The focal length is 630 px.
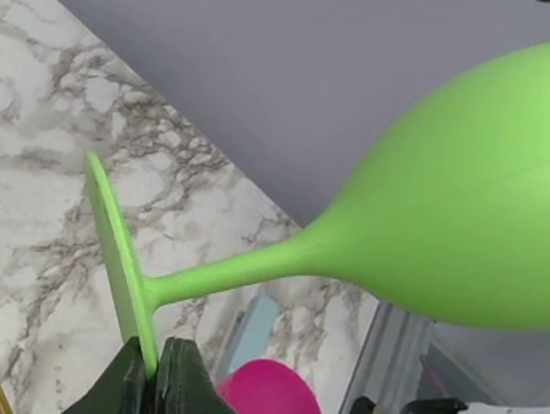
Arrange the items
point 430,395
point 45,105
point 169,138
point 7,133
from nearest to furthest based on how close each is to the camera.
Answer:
point 7,133, point 45,105, point 169,138, point 430,395

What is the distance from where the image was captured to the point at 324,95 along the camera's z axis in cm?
77.1

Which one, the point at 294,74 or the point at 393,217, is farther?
the point at 294,74

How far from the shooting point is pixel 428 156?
0.550ft

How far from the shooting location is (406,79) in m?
0.734

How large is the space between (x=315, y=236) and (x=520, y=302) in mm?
52

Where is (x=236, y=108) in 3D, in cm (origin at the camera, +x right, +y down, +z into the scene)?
(-5.0, -12.2, 80.7)

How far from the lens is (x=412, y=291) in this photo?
16.5 cm

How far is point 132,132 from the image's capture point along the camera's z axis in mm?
718

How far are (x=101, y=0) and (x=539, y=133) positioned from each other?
726 millimetres

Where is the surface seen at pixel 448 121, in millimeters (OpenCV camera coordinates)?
(44, -21, 171)

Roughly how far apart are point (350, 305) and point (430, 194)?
2.147ft

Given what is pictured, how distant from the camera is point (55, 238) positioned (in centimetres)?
57.9

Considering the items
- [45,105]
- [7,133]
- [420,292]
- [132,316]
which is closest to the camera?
[132,316]

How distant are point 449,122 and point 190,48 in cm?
65.6

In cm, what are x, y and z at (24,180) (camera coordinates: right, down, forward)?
(-24.3, -2.7, 59.1)

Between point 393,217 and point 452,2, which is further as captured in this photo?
point 452,2

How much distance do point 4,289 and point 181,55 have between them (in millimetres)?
393

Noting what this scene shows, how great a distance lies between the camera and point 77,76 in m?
0.710

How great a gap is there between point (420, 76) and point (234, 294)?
31.2cm

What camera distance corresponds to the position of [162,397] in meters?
0.099

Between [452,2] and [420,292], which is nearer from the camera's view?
[420,292]

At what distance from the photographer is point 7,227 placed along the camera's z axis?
55.3 cm
